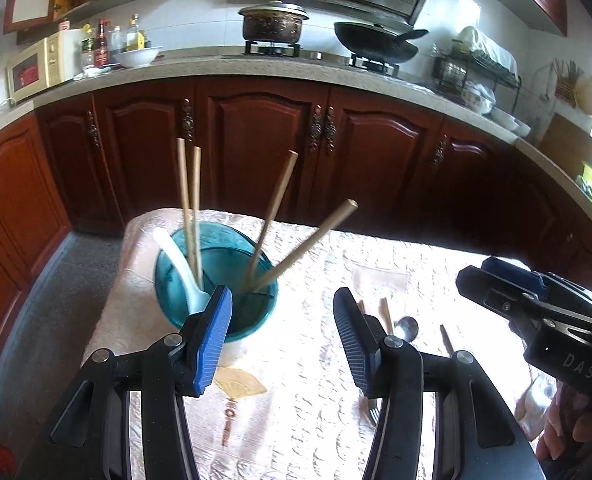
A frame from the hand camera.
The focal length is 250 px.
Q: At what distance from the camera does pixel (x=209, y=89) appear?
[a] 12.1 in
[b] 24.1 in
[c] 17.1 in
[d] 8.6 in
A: b
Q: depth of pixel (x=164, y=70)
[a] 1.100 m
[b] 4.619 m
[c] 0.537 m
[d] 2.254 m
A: c
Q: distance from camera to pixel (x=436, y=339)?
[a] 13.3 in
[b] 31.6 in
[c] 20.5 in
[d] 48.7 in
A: a
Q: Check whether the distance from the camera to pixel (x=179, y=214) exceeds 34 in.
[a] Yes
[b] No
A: b
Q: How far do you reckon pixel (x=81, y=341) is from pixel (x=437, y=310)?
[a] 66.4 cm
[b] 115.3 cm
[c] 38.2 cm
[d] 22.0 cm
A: b
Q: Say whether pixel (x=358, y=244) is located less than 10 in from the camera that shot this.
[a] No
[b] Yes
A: a
